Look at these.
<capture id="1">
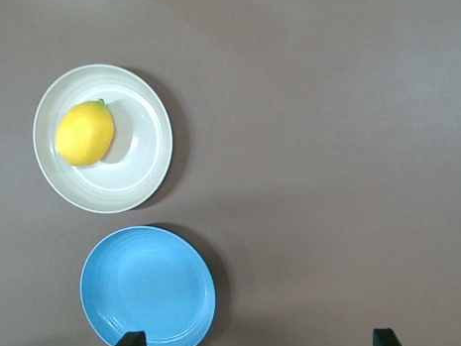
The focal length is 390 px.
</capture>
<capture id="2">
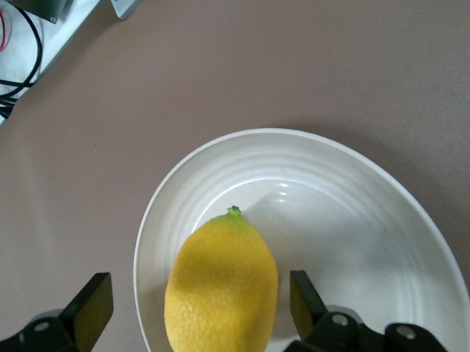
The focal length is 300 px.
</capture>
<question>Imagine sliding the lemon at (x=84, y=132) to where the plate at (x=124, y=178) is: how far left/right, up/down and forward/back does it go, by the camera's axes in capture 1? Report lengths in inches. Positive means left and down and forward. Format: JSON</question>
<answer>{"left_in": -1.0, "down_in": 2.2, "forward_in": 2.3}</answer>
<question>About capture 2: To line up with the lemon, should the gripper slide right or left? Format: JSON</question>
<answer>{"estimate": "right"}</answer>
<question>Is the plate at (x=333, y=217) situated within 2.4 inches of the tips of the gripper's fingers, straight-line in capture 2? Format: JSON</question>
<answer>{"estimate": false}</answer>
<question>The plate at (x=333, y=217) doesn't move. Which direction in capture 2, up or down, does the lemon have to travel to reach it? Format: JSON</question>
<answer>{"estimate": "up"}</answer>
